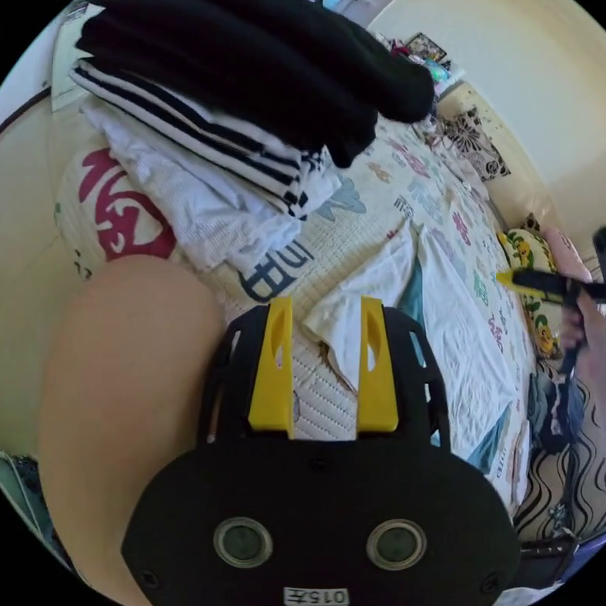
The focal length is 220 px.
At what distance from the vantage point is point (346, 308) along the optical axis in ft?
0.910

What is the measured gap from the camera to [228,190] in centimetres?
19.3

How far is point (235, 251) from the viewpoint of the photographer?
0.216m

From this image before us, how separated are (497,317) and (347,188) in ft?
2.427

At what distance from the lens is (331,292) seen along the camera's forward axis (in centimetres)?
28.2

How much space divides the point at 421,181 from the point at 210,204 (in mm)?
803

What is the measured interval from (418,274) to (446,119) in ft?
7.272

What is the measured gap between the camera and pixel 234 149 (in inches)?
6.24

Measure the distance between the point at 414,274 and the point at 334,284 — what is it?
0.654ft

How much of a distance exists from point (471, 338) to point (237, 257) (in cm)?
57.0

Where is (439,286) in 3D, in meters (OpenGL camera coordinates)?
(0.315, 0.036, -0.436)

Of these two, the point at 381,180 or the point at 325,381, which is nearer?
the point at 325,381

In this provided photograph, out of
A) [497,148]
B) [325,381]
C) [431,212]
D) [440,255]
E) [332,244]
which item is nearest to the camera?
[325,381]

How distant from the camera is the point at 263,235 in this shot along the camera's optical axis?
0.227 metres

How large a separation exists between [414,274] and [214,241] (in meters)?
0.364

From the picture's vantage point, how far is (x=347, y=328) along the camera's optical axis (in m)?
0.276

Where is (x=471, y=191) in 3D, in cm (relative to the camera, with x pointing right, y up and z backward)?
(133.0, 89.1, -124.6)

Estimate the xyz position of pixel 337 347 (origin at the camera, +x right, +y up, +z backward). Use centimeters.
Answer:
(4.2, -5.5, -25.9)

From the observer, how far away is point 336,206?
364 mm

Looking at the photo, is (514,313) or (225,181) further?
(514,313)

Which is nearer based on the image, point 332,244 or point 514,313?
point 332,244

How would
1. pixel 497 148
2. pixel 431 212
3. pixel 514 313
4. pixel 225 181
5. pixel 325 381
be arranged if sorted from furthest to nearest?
pixel 497 148 > pixel 514 313 > pixel 431 212 > pixel 325 381 > pixel 225 181

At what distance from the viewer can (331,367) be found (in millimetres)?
262
